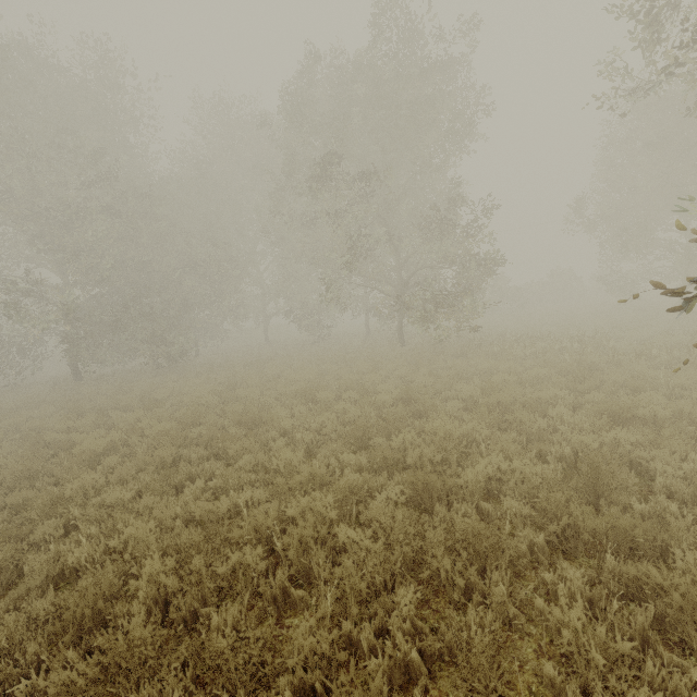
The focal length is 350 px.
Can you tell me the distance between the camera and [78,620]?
3.33 meters

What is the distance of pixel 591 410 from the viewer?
6.79 metres

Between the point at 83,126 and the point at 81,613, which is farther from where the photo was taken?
the point at 83,126

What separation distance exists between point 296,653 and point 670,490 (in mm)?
5047

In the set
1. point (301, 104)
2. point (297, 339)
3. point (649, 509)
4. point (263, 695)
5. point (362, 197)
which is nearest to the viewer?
point (263, 695)

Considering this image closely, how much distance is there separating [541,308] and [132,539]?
1231 inches

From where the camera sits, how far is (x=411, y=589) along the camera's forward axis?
3670 millimetres

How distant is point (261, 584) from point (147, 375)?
19659mm

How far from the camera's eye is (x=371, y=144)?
18500 mm

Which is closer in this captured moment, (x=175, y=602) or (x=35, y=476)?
(x=175, y=602)

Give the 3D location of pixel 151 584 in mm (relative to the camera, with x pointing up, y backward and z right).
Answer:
(-2607, -3854, -2174)

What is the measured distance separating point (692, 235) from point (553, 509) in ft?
76.9

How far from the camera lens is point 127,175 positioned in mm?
19906

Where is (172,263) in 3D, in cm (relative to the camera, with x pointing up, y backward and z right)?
(505, -2059, -1039)

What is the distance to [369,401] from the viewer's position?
1009 cm

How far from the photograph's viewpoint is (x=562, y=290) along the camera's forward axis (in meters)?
32.7

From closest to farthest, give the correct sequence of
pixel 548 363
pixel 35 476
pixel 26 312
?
pixel 35 476 < pixel 548 363 < pixel 26 312

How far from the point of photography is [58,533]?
5289mm

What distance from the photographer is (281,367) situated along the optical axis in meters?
16.6

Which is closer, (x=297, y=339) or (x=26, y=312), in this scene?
(x=26, y=312)

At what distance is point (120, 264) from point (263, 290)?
11081mm

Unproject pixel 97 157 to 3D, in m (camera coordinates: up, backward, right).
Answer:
(8.34, -15.21, -10.96)

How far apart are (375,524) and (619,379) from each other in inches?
303
